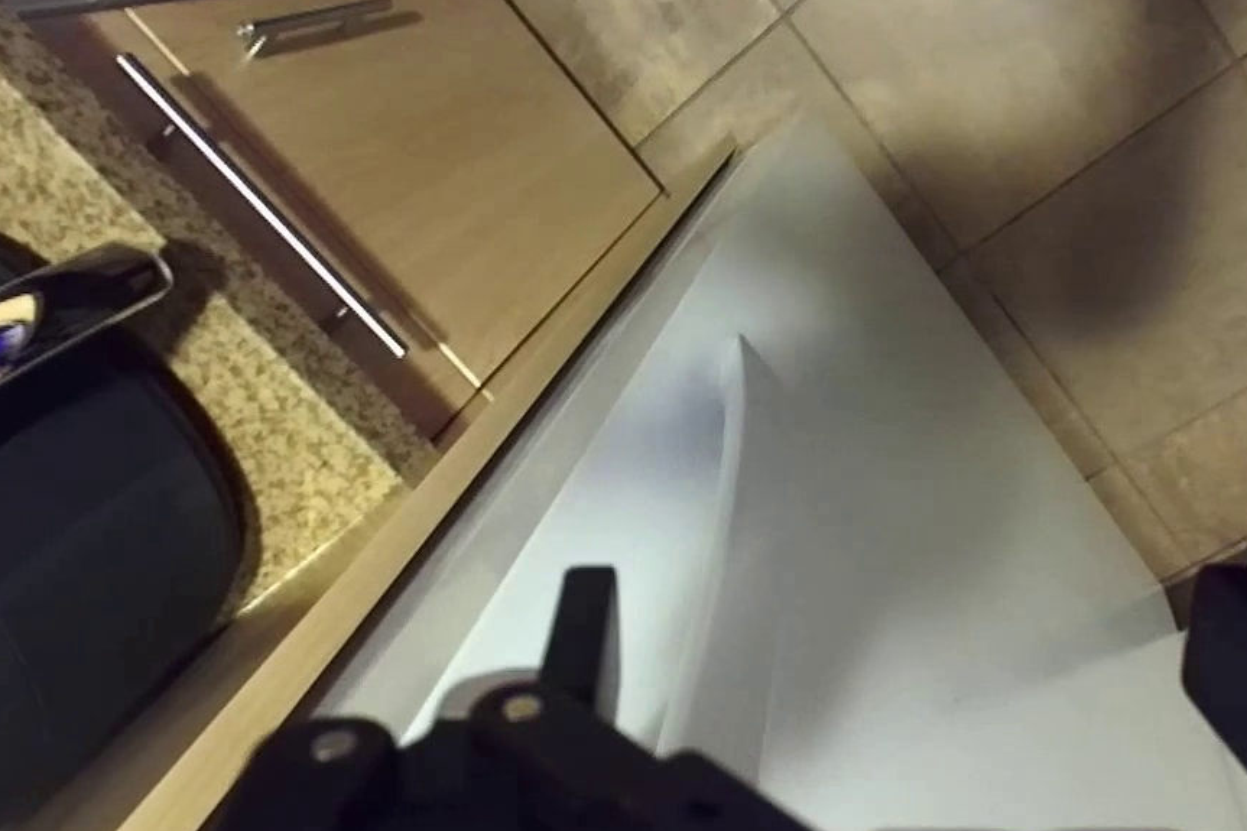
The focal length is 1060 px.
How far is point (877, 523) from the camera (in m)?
0.63
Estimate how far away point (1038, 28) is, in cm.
103.7
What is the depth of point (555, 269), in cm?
84.7
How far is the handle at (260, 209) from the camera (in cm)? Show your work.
Actual span ≈ 21.4 cm
Opposite edges: (117, 57), (400, 358)
Apparent span = sqrt((400 - 117)^2 + (358 - 57)^2) = 413 px
Distance from the camera = focal length * actual span / apparent span = 1060 * 21.4 / 413 = 54.9 cm
